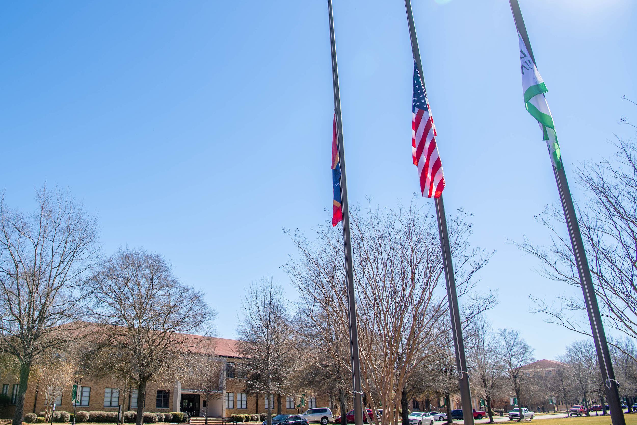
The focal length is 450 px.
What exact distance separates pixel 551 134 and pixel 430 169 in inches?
85.1

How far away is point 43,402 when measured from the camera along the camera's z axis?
38219 mm

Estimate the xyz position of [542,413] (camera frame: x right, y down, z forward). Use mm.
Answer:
(39586, 35593, 79438)

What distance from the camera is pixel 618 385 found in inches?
272

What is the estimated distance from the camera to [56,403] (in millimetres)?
39000

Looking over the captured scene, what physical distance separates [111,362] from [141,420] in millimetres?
4324

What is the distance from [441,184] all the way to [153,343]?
26.3 meters

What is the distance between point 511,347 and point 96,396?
4419 centimetres

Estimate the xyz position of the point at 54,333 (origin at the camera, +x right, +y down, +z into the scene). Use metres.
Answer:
(-15.31, 6.99, 26.03)

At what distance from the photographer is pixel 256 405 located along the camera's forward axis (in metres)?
50.4

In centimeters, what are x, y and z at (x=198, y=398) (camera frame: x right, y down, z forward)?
(-1323, 2053, 4953)

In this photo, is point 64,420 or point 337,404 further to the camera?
point 337,404

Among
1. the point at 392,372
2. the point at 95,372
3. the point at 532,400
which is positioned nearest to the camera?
the point at 392,372

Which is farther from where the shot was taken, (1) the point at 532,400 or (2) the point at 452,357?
(1) the point at 532,400

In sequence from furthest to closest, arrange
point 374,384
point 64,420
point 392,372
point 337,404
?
point 337,404
point 64,420
point 374,384
point 392,372

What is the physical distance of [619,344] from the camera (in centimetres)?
5462

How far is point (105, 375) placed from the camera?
1135 inches

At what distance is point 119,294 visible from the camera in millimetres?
29328

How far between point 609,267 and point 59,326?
89.9 ft

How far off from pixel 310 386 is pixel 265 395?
6114 mm

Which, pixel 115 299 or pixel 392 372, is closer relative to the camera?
pixel 392 372

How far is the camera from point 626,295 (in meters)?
11.9

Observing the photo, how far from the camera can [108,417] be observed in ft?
125
